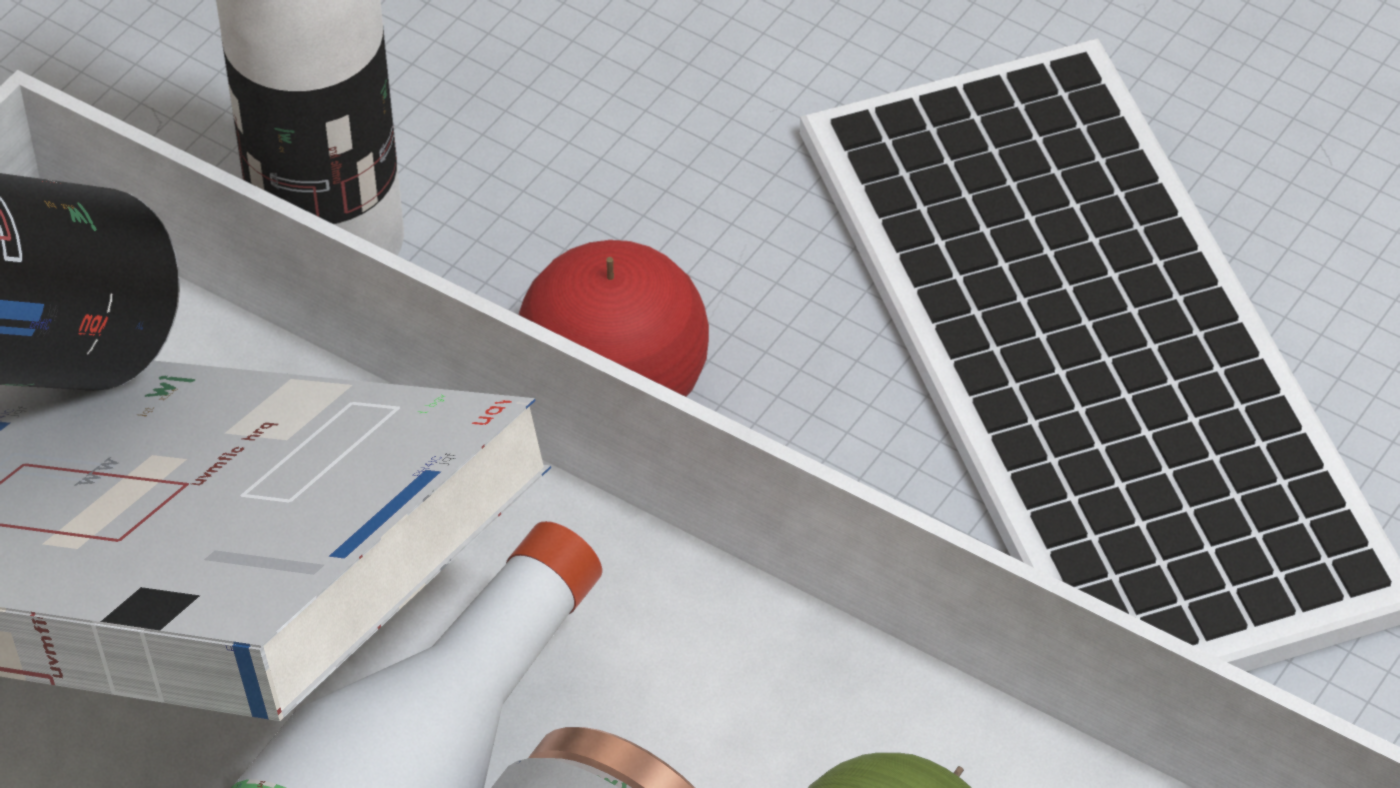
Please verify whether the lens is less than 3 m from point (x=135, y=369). yes
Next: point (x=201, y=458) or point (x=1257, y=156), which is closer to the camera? point (x=201, y=458)
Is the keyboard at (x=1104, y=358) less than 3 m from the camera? yes
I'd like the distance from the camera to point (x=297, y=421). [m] about 1.31 m
